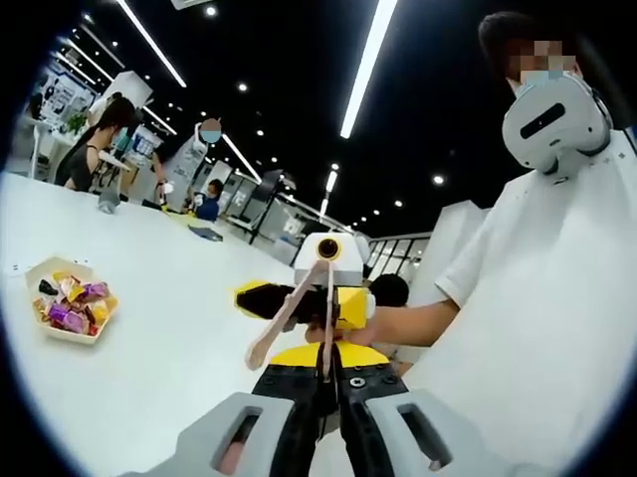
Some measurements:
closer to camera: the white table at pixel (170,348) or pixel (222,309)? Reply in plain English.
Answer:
Comparing the white table at pixel (170,348) and pixel (222,309), the smaller distance from the camera belongs to the white table at pixel (170,348).
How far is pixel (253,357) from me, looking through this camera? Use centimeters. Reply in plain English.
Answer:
The distance from the camera to pixel (253,357) is 10.1 centimeters.
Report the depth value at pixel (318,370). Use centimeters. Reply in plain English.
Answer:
Pixel (318,370) sits 7.8 centimeters from the camera.
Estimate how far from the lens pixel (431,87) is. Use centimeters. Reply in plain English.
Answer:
The distance from the camera to pixel (431,87) is 152.1 centimeters.
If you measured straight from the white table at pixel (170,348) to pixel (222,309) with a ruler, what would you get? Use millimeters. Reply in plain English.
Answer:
Between the white table at pixel (170,348) and pixel (222,309), the distance is 256 millimeters.
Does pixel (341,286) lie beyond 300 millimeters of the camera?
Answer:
Nope.
